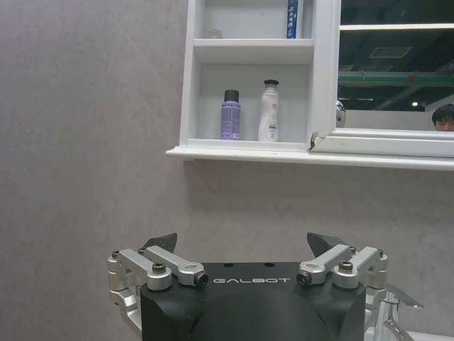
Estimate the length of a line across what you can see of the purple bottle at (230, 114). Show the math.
Actual span ~ 4.2 cm
Edges: (221, 114), (239, 115)
Span in the image = sqrt((239 - 221)**2 + (115 - 114)**2) = 18 px
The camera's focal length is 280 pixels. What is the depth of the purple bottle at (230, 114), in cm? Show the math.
Depth = focal length * actual span / span in the image = 280 * 4.2 / 18 = 65.3 cm
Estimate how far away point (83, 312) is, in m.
0.730
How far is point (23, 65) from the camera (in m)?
0.769
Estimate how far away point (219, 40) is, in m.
0.598
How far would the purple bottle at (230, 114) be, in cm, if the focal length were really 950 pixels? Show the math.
Depth = focal length * actual span / span in the image = 950 * 4.2 / 18 = 221.7 cm
